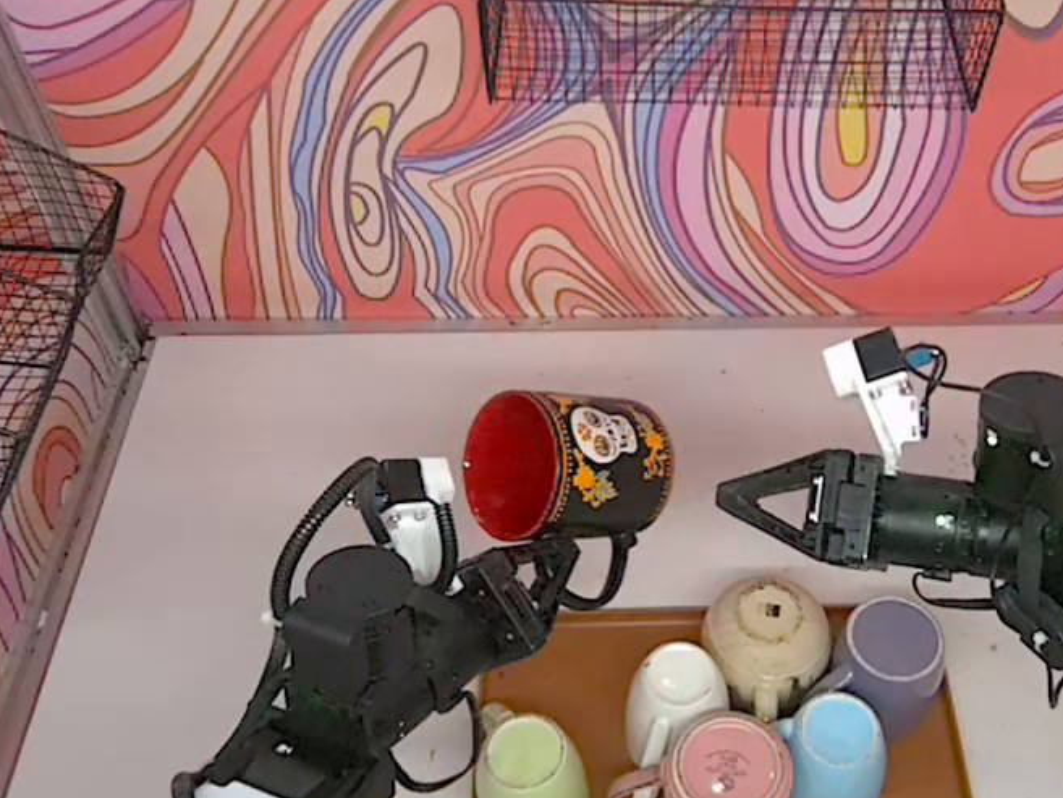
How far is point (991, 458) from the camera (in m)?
0.65
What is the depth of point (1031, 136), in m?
1.11
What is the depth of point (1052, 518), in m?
0.63
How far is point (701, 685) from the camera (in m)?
0.86
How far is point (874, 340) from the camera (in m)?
0.73
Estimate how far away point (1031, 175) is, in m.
1.15
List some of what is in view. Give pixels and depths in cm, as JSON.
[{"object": "pink floral mug", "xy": [722, 782], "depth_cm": 79.8}, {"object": "white cream mug", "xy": [665, 688], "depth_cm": 85.3}]
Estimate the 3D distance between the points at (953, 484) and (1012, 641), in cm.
35.1
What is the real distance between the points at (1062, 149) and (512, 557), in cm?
69.7
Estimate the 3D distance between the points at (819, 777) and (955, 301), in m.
0.62
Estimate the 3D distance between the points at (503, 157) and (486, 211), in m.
0.07
